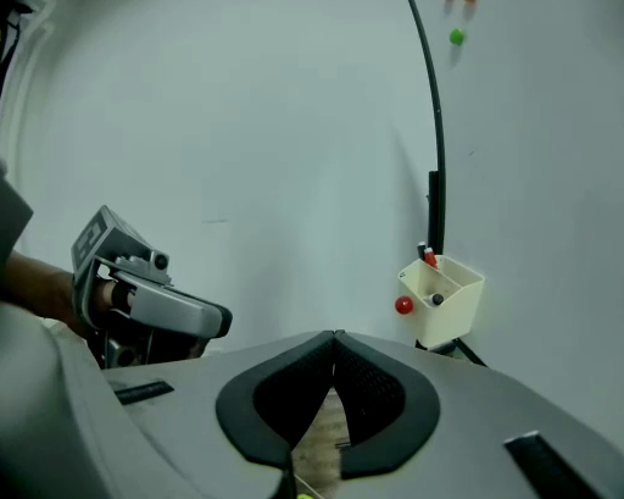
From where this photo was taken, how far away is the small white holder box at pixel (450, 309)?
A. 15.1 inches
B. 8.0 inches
B
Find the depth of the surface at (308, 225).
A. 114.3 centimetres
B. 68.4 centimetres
B
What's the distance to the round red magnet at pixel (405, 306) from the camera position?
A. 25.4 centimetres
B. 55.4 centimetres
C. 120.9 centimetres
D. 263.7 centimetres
A
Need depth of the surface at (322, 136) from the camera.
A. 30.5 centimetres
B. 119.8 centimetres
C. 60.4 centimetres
C
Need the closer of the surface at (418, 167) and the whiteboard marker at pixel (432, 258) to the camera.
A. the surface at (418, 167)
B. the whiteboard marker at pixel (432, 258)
B
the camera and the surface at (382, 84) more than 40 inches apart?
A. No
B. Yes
A
